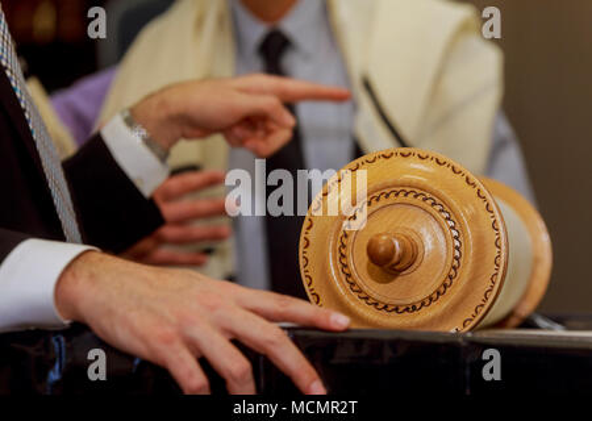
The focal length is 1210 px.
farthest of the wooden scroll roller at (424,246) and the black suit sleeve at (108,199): the black suit sleeve
